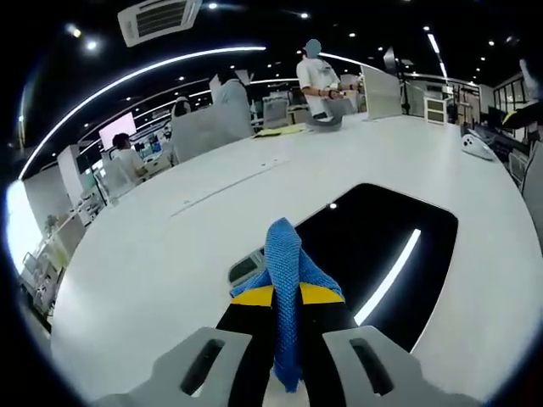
nearest to cam (the white table at pixel x=170, y=254|the blue cleaning cloth at pixel x=284, y=263)	The blue cleaning cloth.
point x=392, y=94 to the white table at pixel x=170, y=254 dist	64.0 inches.
the blue cleaning cloth at pixel x=284, y=263 → point x=180, y=261 length	5.7 inches.
point x=411, y=150 camera range	14.4 inches.
which farther point x=226, y=293 or point x=392, y=94	Point x=392, y=94.
